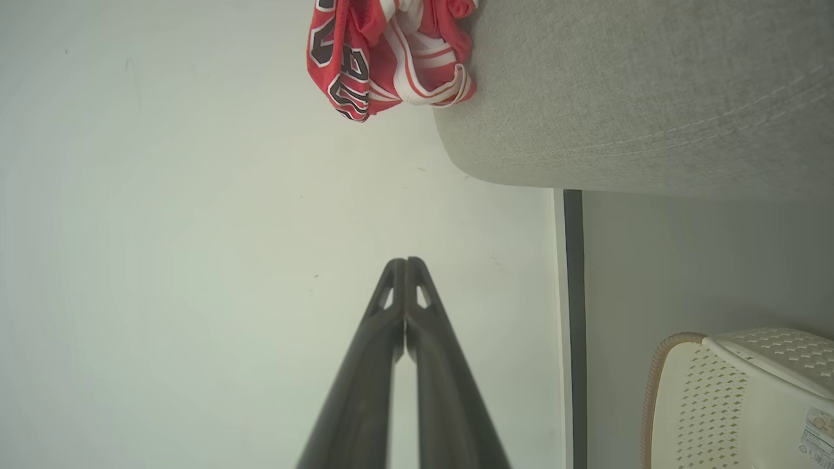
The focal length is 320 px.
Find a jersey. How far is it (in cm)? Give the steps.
Location: (389, 46)
Endpoints: (307, 60), (464, 60)
Apparent span = 464 - 307 = 157 px
Physical span ≈ 13.7 cm
Depth = focal length * physical span / apparent span = 320 * 13.7 / 157 = 27.9 cm
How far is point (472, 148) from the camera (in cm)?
36.8
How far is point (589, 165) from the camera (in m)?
0.221
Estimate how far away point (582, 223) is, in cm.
68.5
